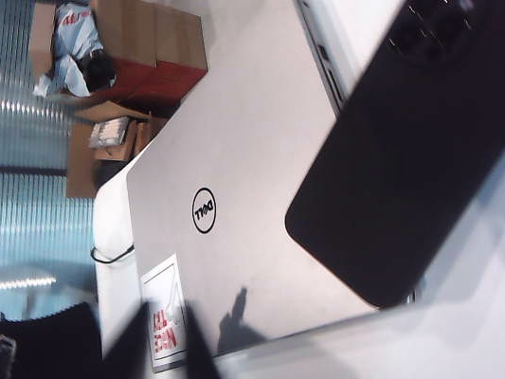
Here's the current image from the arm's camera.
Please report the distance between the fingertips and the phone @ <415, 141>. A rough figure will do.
17 centimetres

